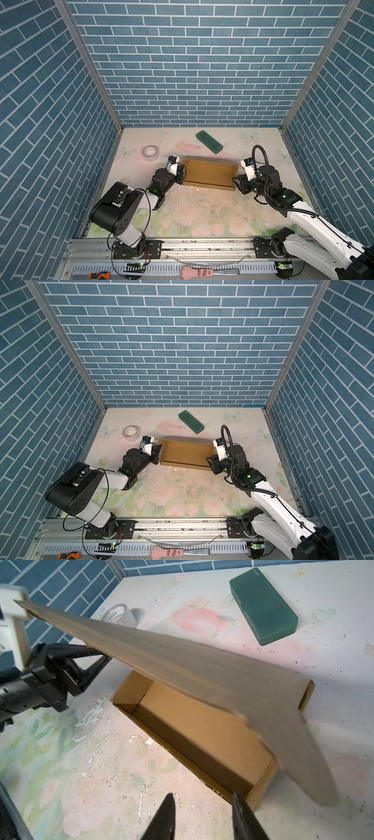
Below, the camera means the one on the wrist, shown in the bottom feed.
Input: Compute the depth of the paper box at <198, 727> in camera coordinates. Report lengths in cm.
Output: Its depth is about 27.9 centimeters.
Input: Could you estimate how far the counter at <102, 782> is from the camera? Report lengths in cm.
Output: Roughly 31.0 centimeters.
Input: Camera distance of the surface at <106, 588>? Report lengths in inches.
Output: Estimated at 29.4 inches.
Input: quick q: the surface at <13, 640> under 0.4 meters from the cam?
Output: Yes.
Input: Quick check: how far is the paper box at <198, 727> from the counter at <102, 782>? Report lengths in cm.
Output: approx 19.7 centimeters
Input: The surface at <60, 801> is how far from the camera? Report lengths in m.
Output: Maybe 0.328 meters.
